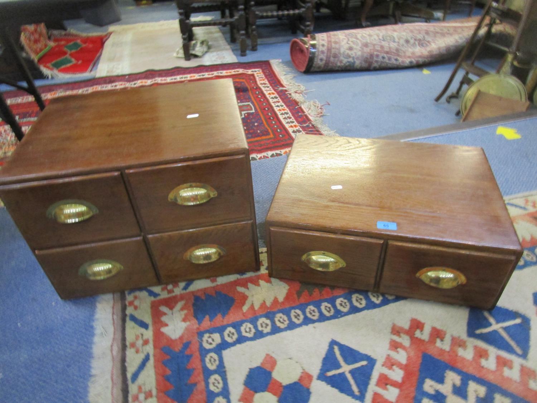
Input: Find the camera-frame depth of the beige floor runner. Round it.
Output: roughly 2.9 metres
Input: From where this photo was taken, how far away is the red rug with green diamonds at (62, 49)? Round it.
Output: roughly 2.8 metres
